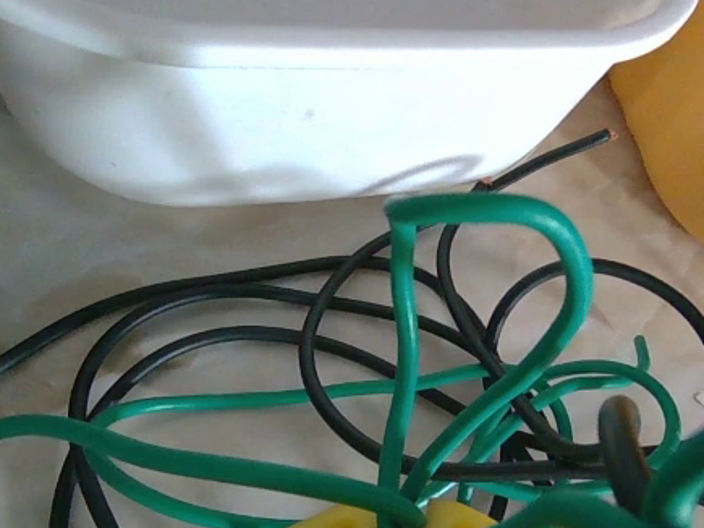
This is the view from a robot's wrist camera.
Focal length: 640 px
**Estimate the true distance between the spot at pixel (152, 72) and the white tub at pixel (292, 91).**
2.2 centimetres

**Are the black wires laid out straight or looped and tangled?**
The black wires are looped and tangled.

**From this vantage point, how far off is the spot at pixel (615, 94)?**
20.6 centimetres

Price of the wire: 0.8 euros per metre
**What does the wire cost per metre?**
The wire costs 0.8 euros per metre.

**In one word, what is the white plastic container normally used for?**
Storage

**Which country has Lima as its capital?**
Lima is the capital of Peru.

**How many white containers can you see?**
I can see one white container.

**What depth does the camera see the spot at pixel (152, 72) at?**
10.3 centimetres

